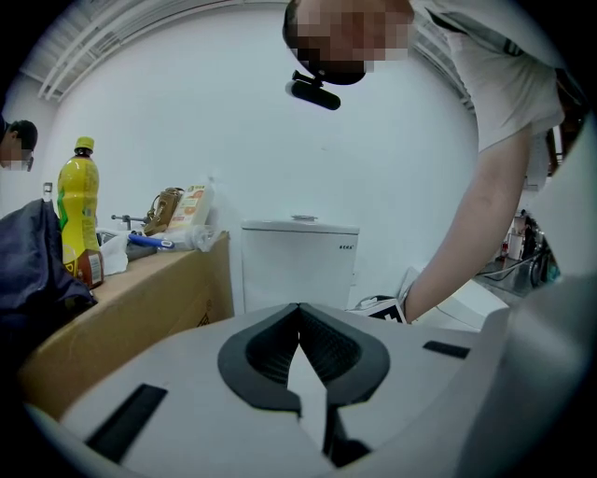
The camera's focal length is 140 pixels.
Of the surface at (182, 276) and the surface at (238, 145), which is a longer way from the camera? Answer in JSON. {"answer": "surface at (238, 145)"}
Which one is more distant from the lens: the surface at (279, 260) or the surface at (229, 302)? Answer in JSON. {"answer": "surface at (229, 302)"}
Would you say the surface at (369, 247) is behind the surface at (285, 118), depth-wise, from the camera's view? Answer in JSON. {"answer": true}
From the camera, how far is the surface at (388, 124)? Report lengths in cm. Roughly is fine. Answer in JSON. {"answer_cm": 58}
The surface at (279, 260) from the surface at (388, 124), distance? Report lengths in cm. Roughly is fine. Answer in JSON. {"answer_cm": 92}
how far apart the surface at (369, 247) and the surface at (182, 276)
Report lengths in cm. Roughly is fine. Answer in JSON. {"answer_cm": 75}
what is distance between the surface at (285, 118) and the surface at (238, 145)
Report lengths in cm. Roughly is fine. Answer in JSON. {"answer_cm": 25}
